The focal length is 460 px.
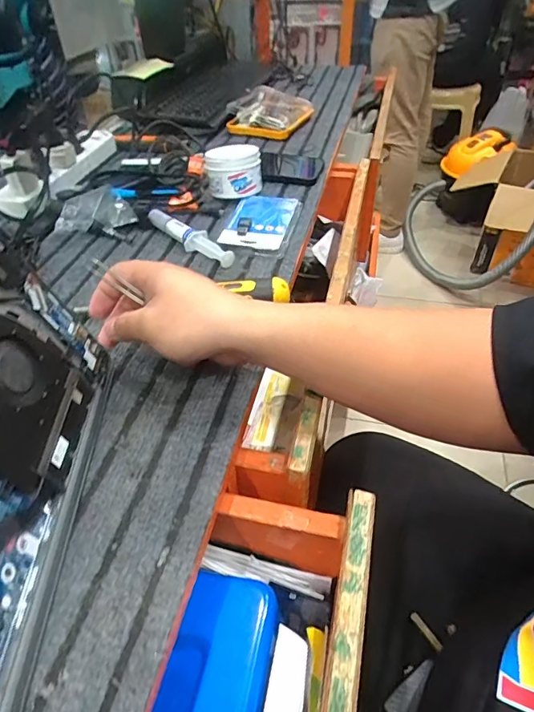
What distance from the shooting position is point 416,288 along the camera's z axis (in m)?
1.797

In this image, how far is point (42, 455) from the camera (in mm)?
302

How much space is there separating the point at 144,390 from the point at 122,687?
0.219 m

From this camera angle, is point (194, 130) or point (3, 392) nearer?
point (3, 392)

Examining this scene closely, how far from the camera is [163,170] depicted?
0.741 m

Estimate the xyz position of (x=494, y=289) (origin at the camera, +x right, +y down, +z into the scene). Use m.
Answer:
(0.861, -0.254, 1.725)

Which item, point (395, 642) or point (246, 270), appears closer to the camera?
point (395, 642)

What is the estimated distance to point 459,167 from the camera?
77.15 inches

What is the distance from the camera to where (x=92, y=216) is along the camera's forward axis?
58.3 cm

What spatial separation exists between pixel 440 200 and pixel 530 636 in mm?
2068

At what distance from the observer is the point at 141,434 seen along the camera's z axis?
0.368m

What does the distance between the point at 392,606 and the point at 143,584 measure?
274 mm

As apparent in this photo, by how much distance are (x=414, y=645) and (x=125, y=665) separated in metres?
0.286

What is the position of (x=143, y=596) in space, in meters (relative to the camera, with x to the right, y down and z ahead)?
(-0.077, 0.150, 0.283)

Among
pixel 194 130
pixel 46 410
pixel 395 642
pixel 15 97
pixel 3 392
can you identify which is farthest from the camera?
pixel 194 130

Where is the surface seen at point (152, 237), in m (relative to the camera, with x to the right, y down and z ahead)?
(-0.150, -0.155, 0.598)

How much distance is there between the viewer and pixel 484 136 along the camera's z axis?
198.4 centimetres

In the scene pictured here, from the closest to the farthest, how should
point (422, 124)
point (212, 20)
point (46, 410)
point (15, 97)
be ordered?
point (46, 410), point (15, 97), point (212, 20), point (422, 124)

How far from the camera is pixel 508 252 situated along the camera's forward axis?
165.6cm

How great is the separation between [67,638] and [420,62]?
5.960 feet

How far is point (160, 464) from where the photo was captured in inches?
13.76

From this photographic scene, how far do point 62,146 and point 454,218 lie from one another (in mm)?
1923

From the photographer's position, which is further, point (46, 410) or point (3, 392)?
point (46, 410)
